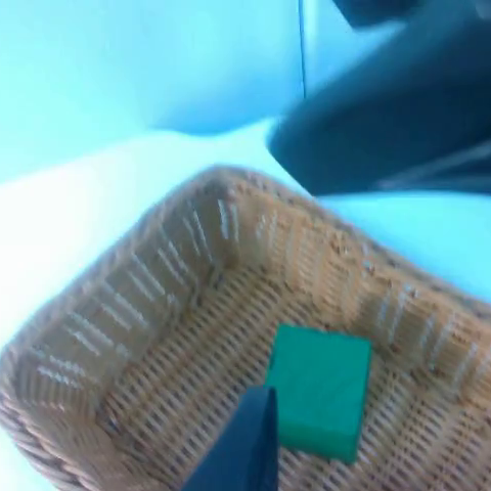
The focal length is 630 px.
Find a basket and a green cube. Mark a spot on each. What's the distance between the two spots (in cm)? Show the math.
Basket: pixel (117, 388), depth ≈ 36.7 cm
Green cube: pixel (318, 368), depth ≈ 31.0 cm
Offset across the image ≈ 11.6 cm
Depth offset = 36.7 - 31.0 = 5.7 cm
Distance = √(offset across the image² + depth offset²) = √(11.6² + 5.7²) = 12.9 cm
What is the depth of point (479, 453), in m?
0.33
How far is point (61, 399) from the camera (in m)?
0.34
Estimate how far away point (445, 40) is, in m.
0.10
